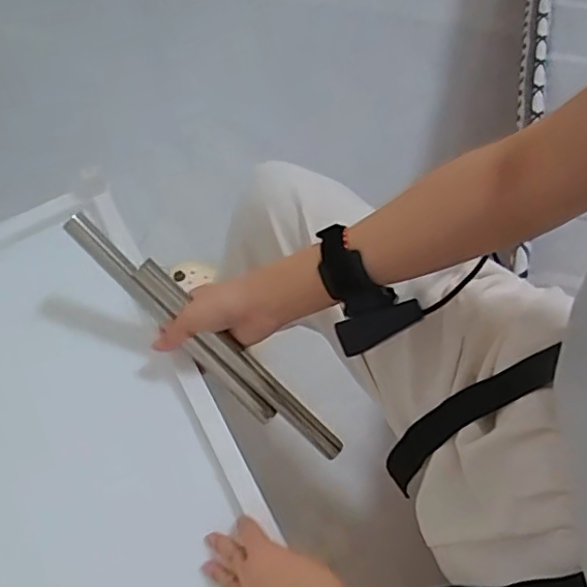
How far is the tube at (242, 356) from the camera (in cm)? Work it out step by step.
Endpoints: (141, 265), (338, 455)
Physical span: about 25.1 cm
Span in pixels = sqrt((338 - 141)^2 + (455 - 265)^2) = 274 px
Focal length: about 610 px
Depth = focal length * physical span / span in pixels = 610 * 25.1 / 274 = 55.9 cm
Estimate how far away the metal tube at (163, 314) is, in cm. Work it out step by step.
Endpoints: (69, 218), (271, 418)
Physical span: about 25.6 cm
Span in pixels = sqrt((271 - 69)^2 + (418 - 218)^2) = 284 px
Depth = focal length * physical span / span in pixels = 610 * 25.6 / 284 = 55.0 cm
